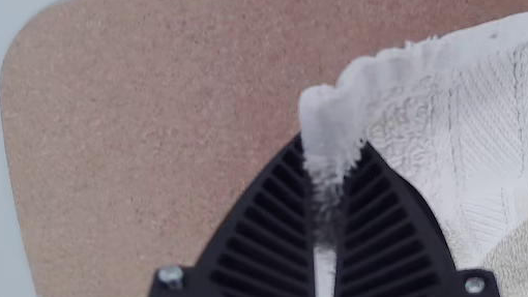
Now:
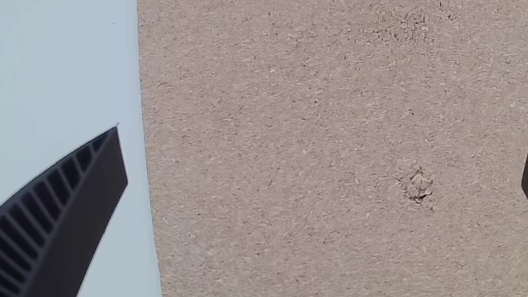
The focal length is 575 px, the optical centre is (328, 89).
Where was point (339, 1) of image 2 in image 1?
[199, 189]
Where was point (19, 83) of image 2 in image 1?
out of view
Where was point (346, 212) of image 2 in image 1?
out of view
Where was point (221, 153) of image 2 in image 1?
out of view
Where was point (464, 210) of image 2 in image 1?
out of view
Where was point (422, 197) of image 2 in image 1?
out of view
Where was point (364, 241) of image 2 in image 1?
out of view
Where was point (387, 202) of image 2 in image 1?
out of view
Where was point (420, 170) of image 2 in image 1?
out of view
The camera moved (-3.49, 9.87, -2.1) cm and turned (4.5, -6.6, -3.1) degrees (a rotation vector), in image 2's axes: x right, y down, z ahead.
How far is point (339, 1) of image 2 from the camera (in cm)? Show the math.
Match in image 1: (199, 189)
Lens distortion: small
Without the rotation = (199, 189) rotated by (-4.5, 6.6, 3.1) degrees = (259, 228)
Parallax in y = 228 - 1 = 227 px
Pixels from centre = 228 - 89 = 139 px
Depth = (focal length × move down - pixels from centre × move ahead) / parallax = (575 × 9.87 - 139 × (-2.1)) / 227 = (5675.25 - (-291.9)) / 227 = 5967.15 / 227 = 26.3 cm
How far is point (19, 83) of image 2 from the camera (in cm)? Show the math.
Match in image 1: out of view, so can't triangulate
Depth ≈ 27.2 cm
